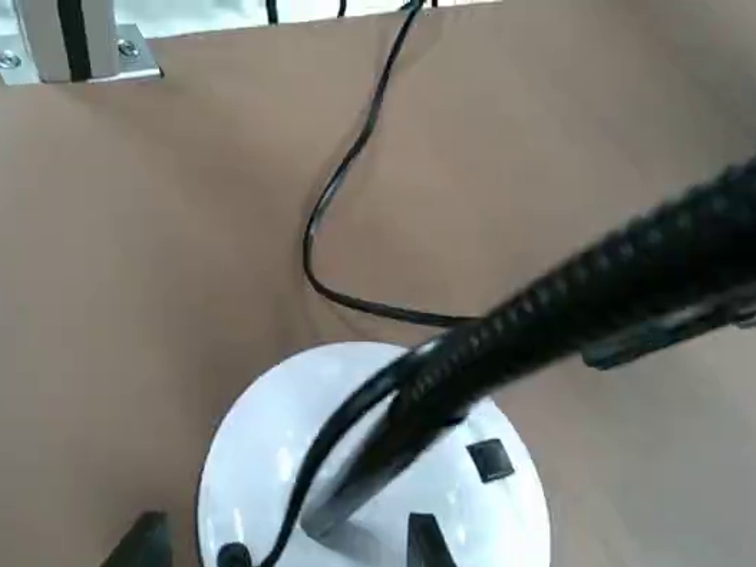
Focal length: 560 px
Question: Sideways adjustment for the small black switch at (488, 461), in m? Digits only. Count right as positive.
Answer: 0.08

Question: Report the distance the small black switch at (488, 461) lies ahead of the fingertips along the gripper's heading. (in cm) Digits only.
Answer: 7

